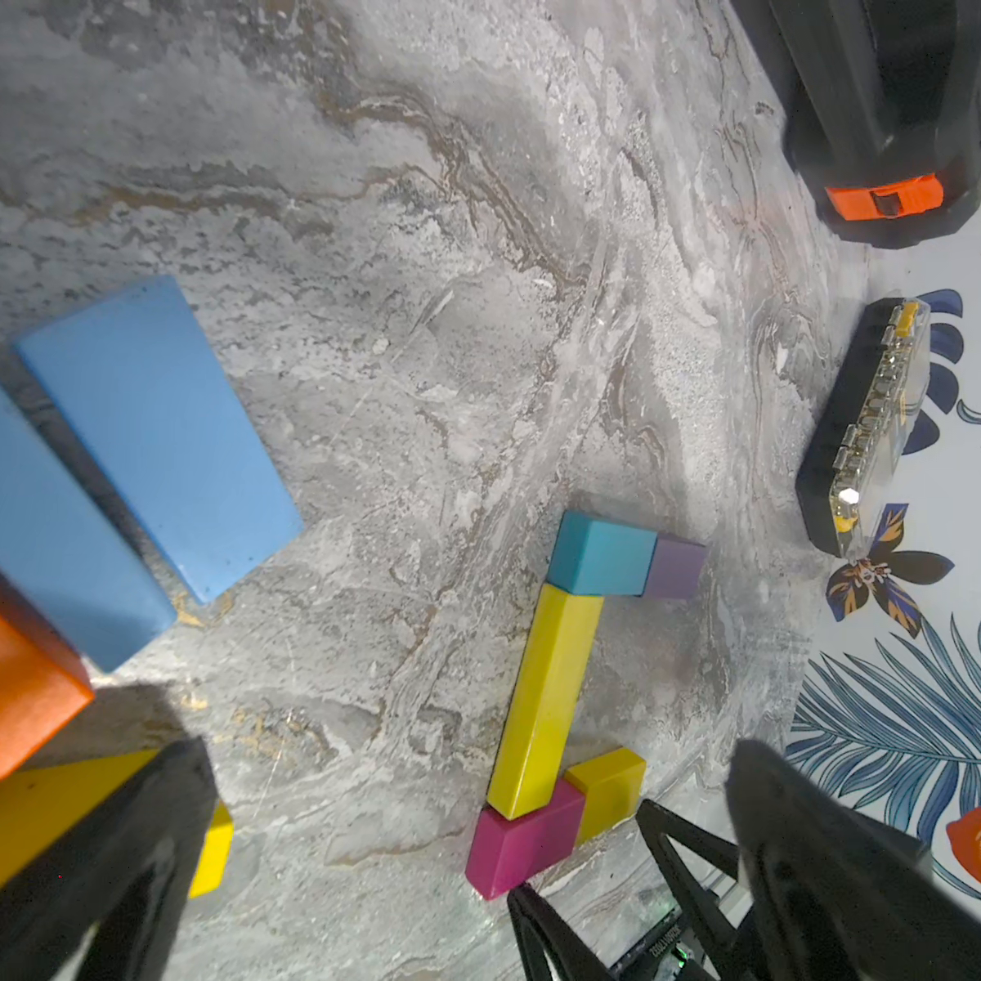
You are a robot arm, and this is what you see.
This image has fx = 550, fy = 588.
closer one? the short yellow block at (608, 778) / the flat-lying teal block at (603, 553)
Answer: the flat-lying teal block
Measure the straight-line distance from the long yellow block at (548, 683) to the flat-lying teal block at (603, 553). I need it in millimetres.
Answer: 54 mm
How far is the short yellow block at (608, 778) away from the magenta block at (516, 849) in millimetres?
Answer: 71 mm
